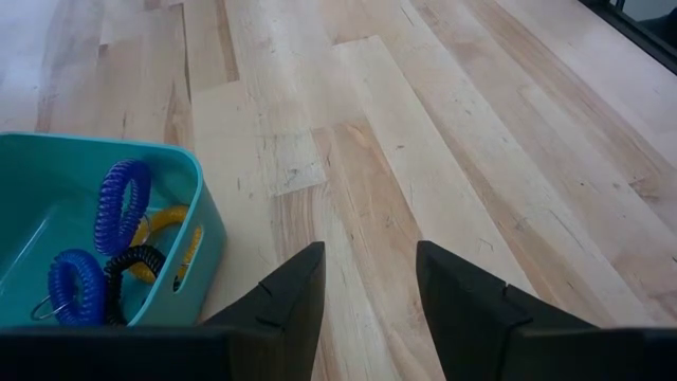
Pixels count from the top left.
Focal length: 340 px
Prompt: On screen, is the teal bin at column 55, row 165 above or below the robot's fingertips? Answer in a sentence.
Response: In the picture, the teal bin at column 55, row 165 is above the robot's fingertips.

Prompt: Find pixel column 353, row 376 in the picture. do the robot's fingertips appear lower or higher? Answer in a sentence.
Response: In the picture, the robot's fingertips appear higher than pixel column 353, row 376.

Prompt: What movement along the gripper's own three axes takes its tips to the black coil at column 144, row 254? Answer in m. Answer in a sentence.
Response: The fingertips need to go 0.117 meters left, 0.038 meters down and 0.065 meters forward.

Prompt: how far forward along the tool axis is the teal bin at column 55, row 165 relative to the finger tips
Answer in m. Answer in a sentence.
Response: The teal bin is 0.105 meters ahead.

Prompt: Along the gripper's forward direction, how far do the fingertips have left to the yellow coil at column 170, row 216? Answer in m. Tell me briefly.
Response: About 0.100 meters along the axis.

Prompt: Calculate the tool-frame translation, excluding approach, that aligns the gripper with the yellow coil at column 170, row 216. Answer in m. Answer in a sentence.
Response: The in-plane displacement from the gripper axis to the yellow coil at column 170, row 216 amounts to 0.118 meters left and 0.031 meters down.

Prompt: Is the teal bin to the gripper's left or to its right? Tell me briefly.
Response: Left, as far as I can tell.

